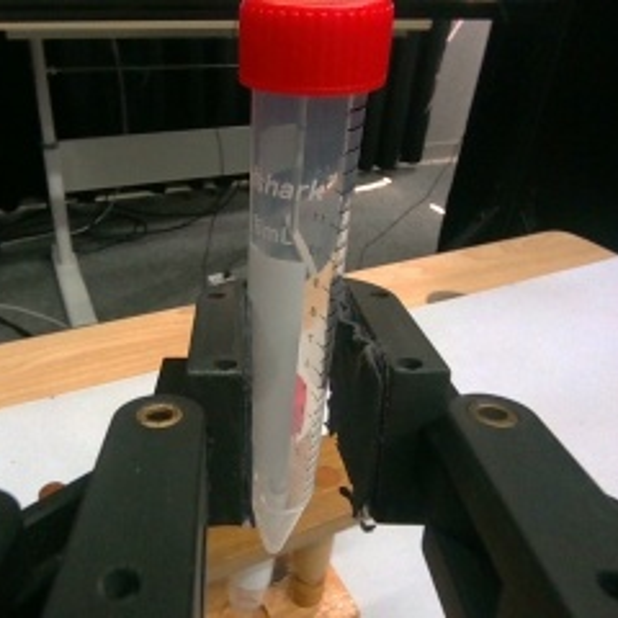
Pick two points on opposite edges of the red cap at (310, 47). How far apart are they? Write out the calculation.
True size ≈ 1.8 cm
Opposite edges: (240, 47), (390, 47)
Size in the image = 390 − 240 = 150 px
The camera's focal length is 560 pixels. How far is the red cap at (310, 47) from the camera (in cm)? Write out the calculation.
Depth = focal length × true size / size in the image = 560 × 1.8 / 150 = 6.7 cm
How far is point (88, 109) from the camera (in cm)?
176.4
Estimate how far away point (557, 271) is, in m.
0.564
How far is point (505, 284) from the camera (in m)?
0.540
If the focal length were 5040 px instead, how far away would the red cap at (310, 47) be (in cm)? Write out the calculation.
Depth = focal length × true size / size in the image = 5040 × 1.8 / 150 = 60.5 cm
